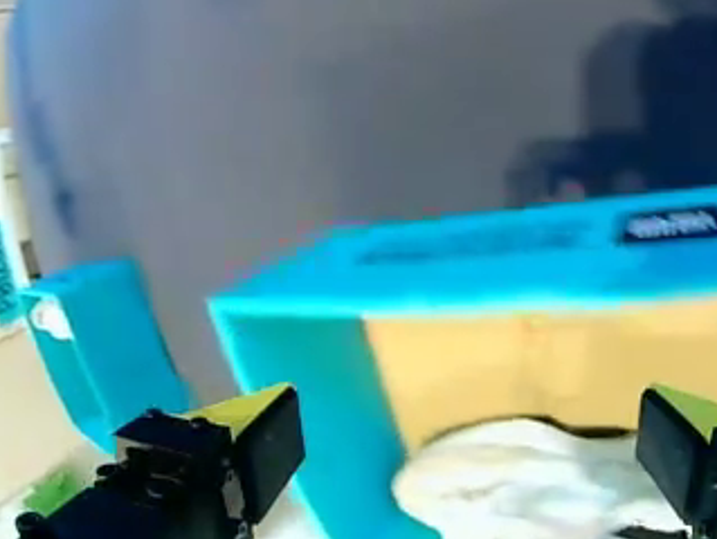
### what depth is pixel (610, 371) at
Depth: 303 mm.

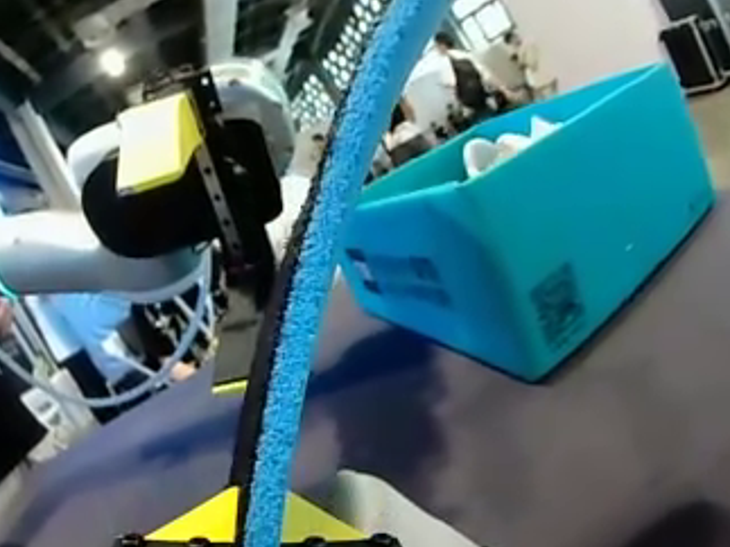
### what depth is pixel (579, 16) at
Depth: 4603 mm.

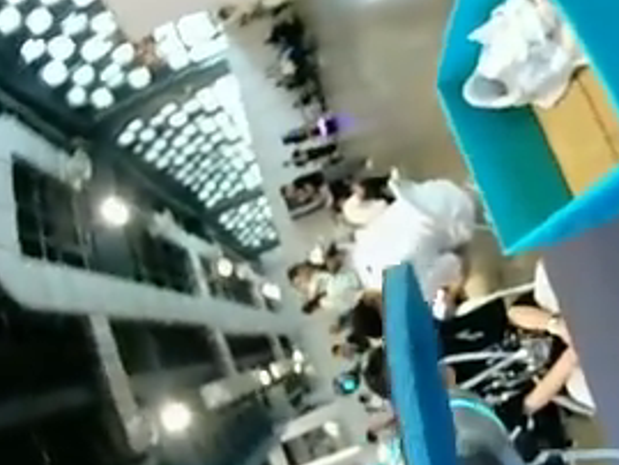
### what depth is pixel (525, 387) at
Depth: 1479 mm.

